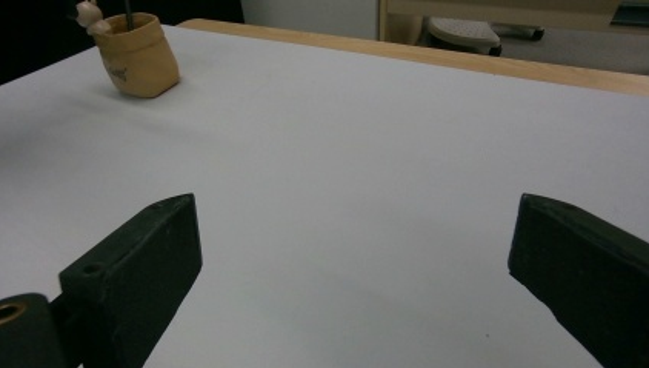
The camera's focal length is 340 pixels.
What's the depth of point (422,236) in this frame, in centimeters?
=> Close to 22.6 centimeters.
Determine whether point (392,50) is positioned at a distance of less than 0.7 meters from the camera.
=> Yep
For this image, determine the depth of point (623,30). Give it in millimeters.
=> That's 1097 millimeters.
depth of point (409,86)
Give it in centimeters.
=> It's 37.4 centimeters away.
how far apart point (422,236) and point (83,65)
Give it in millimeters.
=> Roughly 556 millimeters in a straight line.
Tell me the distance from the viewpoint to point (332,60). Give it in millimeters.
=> I'd estimate 439 millimeters.
